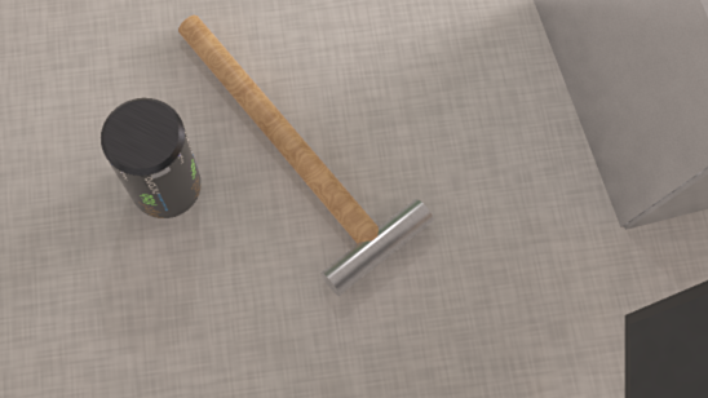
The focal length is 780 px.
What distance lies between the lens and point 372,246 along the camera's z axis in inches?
27.06

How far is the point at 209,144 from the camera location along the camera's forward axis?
0.73 meters

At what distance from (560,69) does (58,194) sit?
497 mm

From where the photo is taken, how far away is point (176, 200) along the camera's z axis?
670 millimetres

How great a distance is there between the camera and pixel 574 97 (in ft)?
2.53

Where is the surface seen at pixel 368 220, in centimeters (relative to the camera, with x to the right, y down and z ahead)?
(1.3, 1.9, 69.8)

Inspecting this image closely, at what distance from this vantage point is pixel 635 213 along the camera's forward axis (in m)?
0.71

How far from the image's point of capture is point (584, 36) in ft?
2.37

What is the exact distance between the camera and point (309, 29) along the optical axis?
781 mm

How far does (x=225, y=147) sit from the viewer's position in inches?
28.91

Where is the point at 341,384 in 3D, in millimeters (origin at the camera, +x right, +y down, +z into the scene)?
(-11, 161, 673)

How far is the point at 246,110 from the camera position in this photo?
731 millimetres

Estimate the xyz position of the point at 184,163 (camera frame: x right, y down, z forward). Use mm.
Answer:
(-138, -29, 626)
